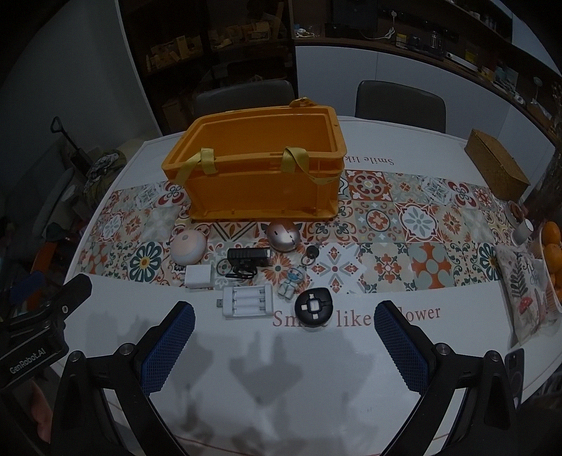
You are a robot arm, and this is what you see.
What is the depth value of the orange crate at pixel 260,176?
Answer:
310 millimeters.
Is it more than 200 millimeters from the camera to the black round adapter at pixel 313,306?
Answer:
Yes.
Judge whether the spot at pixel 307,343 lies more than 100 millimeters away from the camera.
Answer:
Yes.
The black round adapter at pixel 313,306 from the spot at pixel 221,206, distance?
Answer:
Approximately 250 millimeters.
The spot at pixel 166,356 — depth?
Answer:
It's roughly 76 millimeters from the lens.
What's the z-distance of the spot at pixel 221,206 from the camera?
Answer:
The spot at pixel 221,206 sits about 397 millimeters away.
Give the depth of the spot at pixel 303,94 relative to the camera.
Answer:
Looks like 876 millimeters.
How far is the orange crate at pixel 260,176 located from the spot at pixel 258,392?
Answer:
Just about 314 millimeters.
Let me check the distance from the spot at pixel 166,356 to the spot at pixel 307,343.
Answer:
The distance is about 243 millimeters.
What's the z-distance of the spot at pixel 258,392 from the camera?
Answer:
249 millimeters.
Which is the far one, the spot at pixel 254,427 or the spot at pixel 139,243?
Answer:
The spot at pixel 139,243 is further away.
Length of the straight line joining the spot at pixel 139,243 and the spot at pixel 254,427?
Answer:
About 424 millimeters apart.
